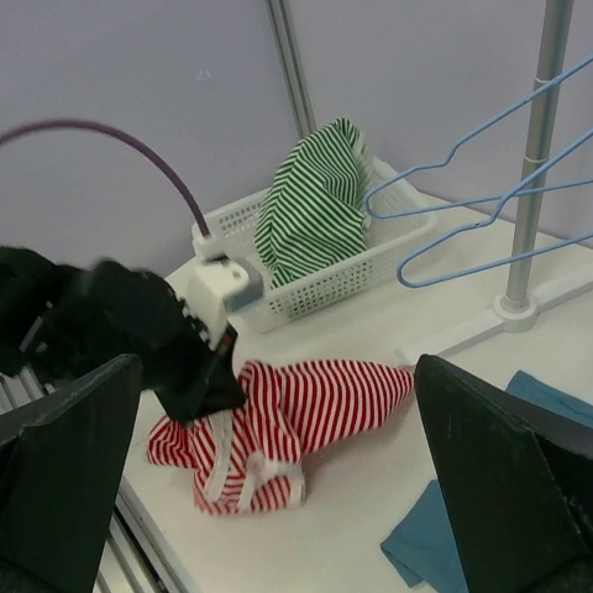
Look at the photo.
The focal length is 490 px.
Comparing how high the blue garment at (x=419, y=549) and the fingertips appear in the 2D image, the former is lower.
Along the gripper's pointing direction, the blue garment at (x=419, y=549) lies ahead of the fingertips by 4.1 centimeters.
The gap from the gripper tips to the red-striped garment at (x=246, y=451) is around 38.5 centimeters.
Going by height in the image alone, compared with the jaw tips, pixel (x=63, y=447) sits lower.
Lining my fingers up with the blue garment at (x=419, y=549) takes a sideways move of 14.1 centimeters to the right.
